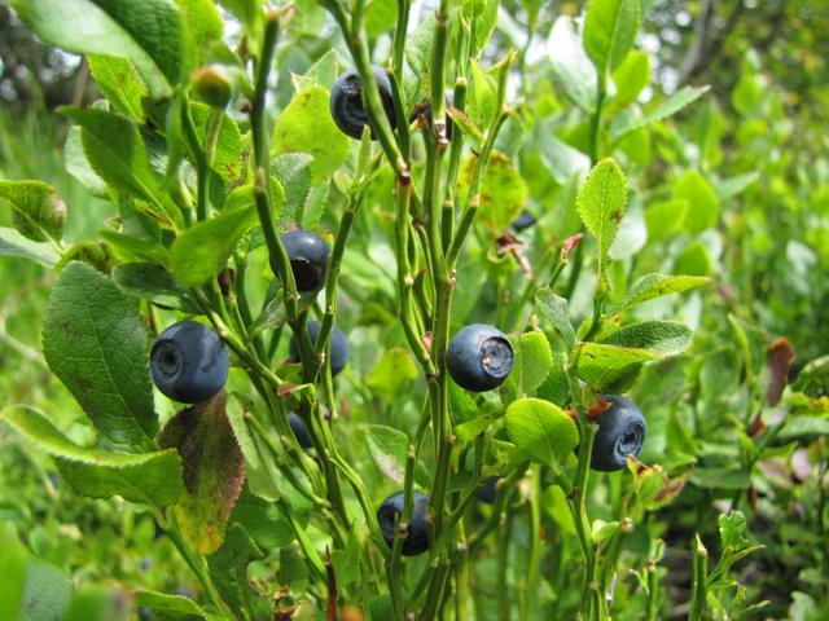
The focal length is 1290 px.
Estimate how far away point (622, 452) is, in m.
0.132
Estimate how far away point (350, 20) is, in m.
0.118
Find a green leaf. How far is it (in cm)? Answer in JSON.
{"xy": [101, 353], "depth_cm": 12.8}
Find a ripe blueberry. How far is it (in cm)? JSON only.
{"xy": [189, 362], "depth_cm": 12.3}
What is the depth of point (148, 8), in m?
0.111
